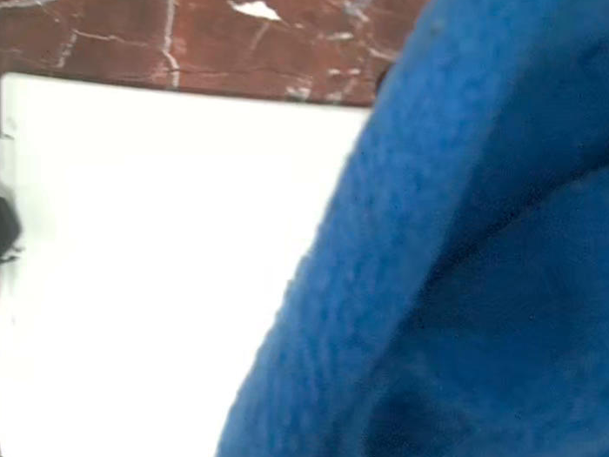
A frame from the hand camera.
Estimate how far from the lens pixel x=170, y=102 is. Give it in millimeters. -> 180
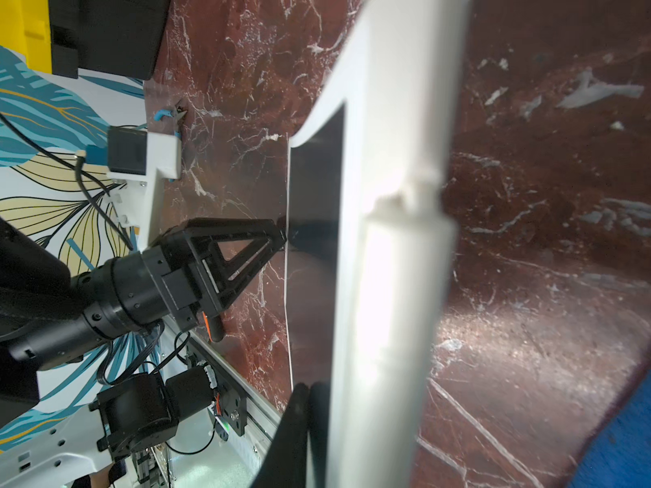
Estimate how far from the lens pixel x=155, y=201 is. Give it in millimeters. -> 211
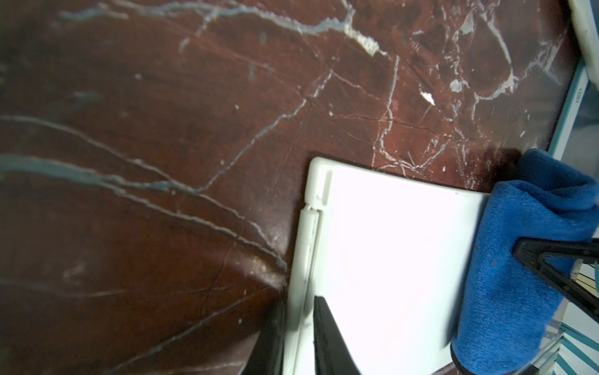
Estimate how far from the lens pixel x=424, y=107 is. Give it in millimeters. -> 119
